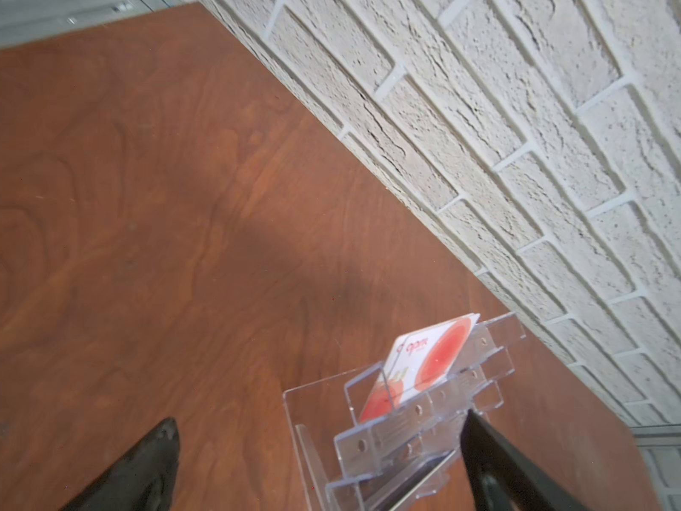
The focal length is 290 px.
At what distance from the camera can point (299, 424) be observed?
0.201 m

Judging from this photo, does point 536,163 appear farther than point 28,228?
Yes

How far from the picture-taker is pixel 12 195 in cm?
15.2

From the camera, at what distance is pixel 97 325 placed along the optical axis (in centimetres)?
15.1

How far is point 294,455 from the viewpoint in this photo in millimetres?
189

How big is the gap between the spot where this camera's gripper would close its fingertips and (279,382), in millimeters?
124

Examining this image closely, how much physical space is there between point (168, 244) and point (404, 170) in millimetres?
335

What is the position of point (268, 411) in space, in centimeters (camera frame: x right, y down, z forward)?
(-5.1, 10.1, 19.1)

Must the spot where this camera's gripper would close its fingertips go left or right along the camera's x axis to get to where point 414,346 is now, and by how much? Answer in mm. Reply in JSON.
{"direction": "right", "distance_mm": 47}

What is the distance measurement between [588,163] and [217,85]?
1.464 ft

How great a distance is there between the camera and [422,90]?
1.194 feet

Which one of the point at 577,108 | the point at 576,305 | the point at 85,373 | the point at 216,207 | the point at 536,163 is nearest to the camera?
the point at 85,373

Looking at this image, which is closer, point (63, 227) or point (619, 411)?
point (63, 227)

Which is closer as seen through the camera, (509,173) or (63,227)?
(63,227)

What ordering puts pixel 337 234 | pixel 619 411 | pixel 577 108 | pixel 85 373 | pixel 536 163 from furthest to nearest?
pixel 619 411 → pixel 536 163 → pixel 577 108 → pixel 337 234 → pixel 85 373

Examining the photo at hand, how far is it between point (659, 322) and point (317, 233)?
0.594 meters

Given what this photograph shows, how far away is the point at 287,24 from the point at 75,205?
30.8 cm

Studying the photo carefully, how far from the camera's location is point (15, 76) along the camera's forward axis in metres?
0.181

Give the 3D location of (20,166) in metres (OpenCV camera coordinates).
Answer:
(-0.194, -0.051, 0.161)

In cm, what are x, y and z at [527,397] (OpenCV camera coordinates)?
(27.5, 19.8, 43.7)

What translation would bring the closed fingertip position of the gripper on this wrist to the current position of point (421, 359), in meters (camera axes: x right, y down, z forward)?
(0.054, 0.003, 0.078)

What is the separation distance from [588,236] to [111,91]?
58.7 centimetres

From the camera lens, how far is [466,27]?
0.320 meters

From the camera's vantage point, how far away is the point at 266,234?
0.843ft

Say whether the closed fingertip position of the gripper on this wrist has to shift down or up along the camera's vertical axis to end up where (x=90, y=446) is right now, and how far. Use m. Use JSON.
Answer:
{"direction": "down", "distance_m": 0.034}

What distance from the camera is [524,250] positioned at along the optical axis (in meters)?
0.472

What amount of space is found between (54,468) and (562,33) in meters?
0.500
